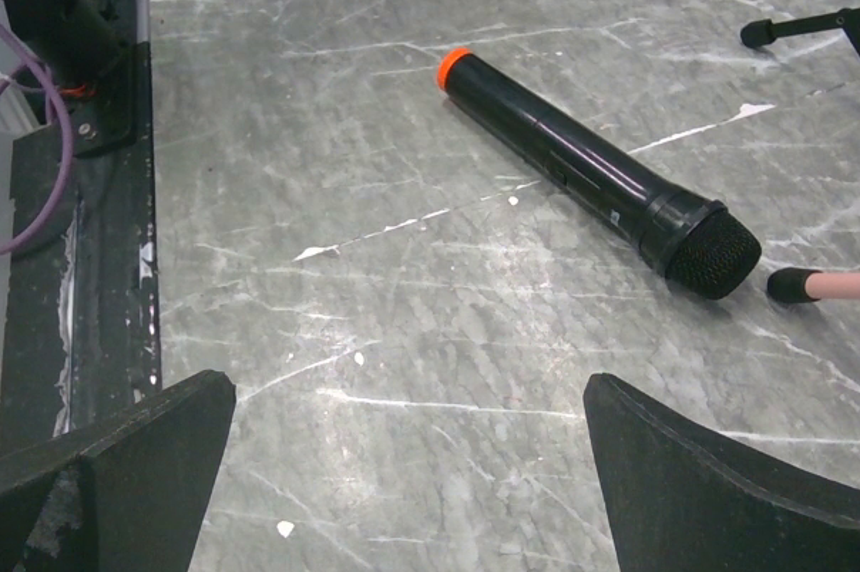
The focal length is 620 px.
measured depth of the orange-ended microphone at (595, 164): 36 centimetres
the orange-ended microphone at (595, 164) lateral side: right
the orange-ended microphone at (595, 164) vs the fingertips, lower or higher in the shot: higher
